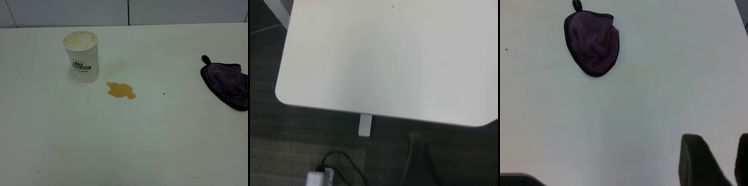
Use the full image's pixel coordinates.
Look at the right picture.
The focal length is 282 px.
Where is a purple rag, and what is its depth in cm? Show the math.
Position in the image: (592, 43)
Endpoints: (564, 28), (618, 53)
Size in the image = sqrt((618 - 564)**2 + (53 - 28)**2) = 60 px
Actual size ~ 13.1 cm
Depth = focal length * actual size / size in the image = 282 * 13.1 / 60 = 61.6 cm
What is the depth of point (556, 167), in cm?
46.8
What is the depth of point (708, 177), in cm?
8.8
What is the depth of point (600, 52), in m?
0.569
